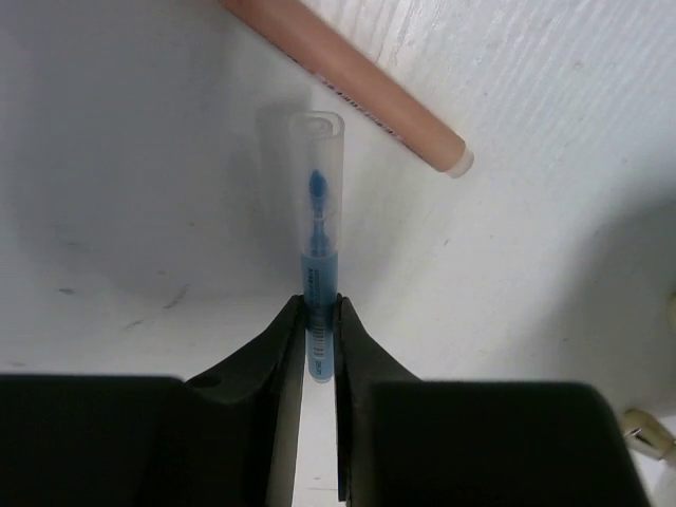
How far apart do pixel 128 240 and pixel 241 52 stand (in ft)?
0.232

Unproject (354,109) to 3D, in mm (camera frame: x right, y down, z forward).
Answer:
(4, -41, 113)

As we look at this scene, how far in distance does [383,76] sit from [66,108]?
0.082 meters

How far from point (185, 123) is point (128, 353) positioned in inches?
4.22

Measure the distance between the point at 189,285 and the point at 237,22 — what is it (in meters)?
0.089

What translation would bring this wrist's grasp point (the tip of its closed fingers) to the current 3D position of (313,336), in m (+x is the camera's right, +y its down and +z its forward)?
(-0.003, 0.012, 0.006)

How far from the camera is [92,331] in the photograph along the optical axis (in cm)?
15.9

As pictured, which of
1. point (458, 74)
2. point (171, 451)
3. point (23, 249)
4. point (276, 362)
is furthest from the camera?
point (23, 249)

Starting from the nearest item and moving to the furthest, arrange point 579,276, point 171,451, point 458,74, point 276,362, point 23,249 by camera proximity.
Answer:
point 171,451 < point 276,362 < point 458,74 < point 23,249 < point 579,276

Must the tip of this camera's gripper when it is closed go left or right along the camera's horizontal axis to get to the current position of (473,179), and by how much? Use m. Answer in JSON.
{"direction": "right", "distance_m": 0.050}

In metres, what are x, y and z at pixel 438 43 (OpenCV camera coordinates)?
(0.026, -0.055, 0.105)

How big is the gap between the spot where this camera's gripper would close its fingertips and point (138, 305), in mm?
68

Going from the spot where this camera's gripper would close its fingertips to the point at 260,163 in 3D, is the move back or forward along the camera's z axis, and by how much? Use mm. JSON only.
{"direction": "back", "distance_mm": 29}

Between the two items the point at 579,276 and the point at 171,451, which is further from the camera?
the point at 579,276

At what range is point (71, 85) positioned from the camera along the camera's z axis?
3.97 inches

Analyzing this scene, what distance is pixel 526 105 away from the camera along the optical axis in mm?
119

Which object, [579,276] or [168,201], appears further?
[579,276]

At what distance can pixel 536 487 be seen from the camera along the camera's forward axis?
0.095ft

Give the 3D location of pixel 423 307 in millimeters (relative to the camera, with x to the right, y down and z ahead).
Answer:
(35, 20, 173)

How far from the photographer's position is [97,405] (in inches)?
1.27

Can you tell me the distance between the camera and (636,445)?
24.6cm

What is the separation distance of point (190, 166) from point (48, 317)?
87 millimetres

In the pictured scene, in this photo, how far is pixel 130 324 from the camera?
159 millimetres

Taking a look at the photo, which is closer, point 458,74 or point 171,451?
point 171,451

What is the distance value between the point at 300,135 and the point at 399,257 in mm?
61

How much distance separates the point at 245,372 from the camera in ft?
0.265

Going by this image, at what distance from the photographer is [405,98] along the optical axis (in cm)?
11.1
